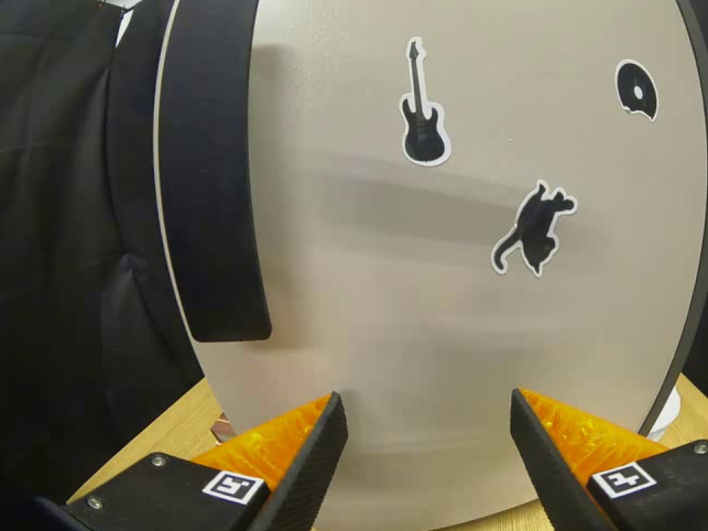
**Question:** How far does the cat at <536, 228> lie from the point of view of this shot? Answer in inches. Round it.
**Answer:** It's 5 inches away.

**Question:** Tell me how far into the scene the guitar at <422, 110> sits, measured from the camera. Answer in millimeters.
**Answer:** That's 120 millimeters.

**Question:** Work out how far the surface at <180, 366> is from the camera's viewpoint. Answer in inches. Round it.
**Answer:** Depth: 35 inches.

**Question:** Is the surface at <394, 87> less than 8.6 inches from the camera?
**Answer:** Yes

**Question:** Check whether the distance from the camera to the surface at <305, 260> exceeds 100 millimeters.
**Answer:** Yes

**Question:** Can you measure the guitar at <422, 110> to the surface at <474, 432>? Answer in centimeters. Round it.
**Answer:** Close to 19 centimeters.

